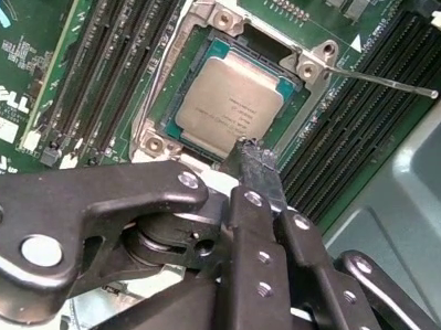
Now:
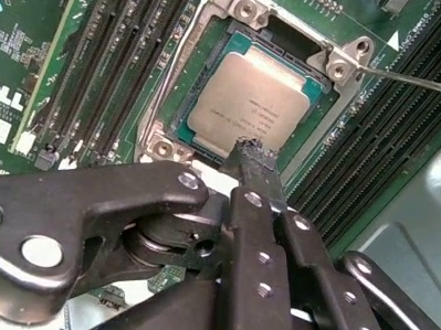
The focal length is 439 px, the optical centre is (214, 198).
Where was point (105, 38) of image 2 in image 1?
[101, 46]
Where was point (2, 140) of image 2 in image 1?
[10, 140]
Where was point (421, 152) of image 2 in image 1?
[387, 143]
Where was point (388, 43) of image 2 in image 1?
[351, 46]
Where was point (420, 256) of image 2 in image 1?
[386, 235]
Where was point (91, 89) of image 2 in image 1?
[89, 93]
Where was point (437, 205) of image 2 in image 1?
[402, 191]
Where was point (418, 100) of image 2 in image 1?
[381, 96]
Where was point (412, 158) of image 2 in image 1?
[379, 148]
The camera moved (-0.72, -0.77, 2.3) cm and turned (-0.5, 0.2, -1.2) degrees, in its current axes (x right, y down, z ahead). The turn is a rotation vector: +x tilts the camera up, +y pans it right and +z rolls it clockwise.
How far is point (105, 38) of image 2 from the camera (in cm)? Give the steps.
Match in image 1: (101, 46)
Lens distortion: small
Without the rotation = (101, 46) rotated by (0.5, -0.2, 1.2) degrees = (102, 39)
Disparity in x = 102 - 105 = -3 px, too small to triangulate
Depth ≈ 17.6 cm
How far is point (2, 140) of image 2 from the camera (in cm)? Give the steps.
Match in image 1: (10, 140)
Lens distortion: small
Without the rotation = (10, 140) rotated by (0.5, -0.2, 1.2) degrees = (9, 132)
Disparity in y = 132 - 140 = -8 px, too small to triangulate
Depth ≈ 20.4 cm
